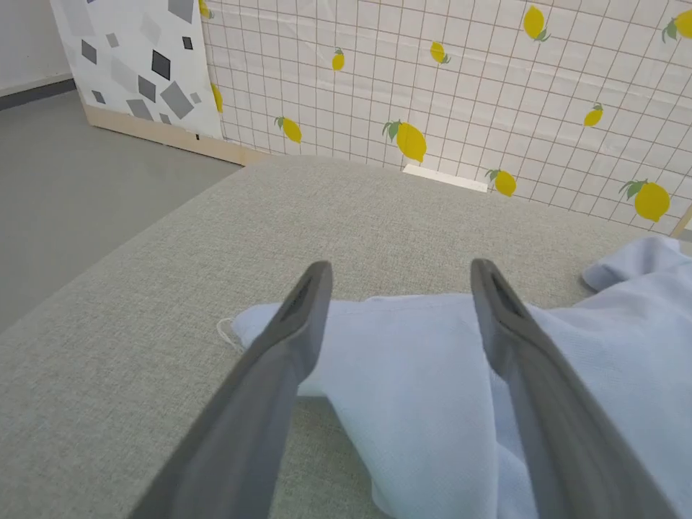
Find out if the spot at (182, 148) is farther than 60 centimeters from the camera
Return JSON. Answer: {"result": true}
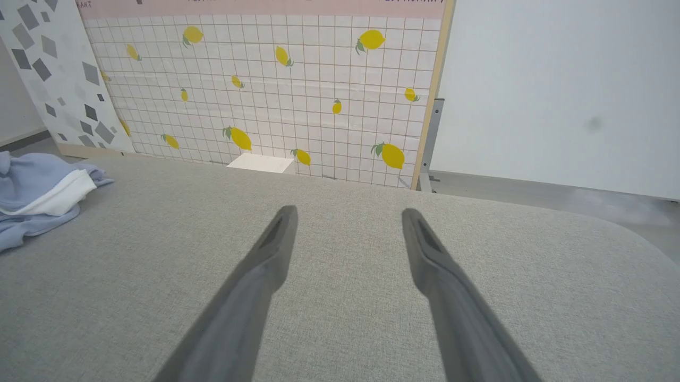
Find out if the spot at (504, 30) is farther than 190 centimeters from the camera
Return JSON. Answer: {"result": false}
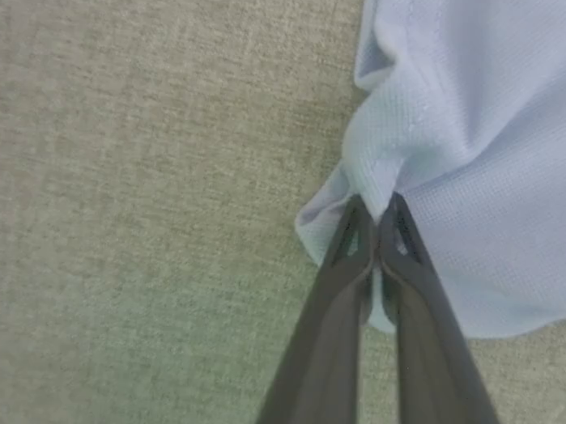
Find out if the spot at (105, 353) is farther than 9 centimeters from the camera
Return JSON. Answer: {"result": true}
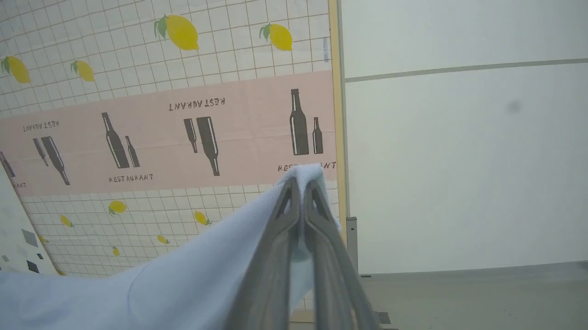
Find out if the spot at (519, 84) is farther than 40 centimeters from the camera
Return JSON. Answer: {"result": true}
